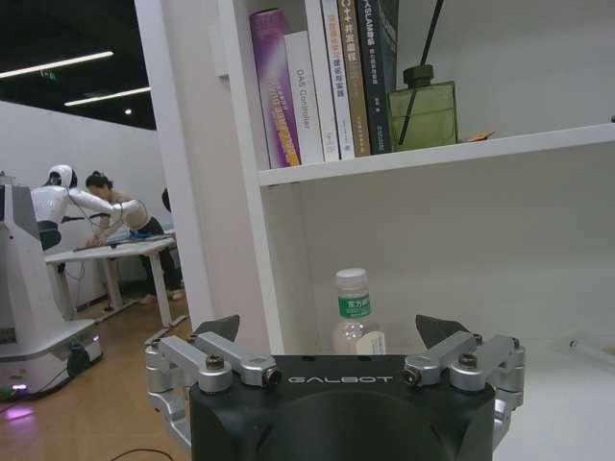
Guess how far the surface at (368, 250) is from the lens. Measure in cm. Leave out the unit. 68.9
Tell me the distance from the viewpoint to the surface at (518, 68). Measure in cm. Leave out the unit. 60.1
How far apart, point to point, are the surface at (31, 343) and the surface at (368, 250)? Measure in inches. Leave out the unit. 96.1
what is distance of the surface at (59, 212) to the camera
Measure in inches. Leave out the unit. 100.7
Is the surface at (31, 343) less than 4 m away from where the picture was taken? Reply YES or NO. YES.
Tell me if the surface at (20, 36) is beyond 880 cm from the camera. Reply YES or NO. NO.
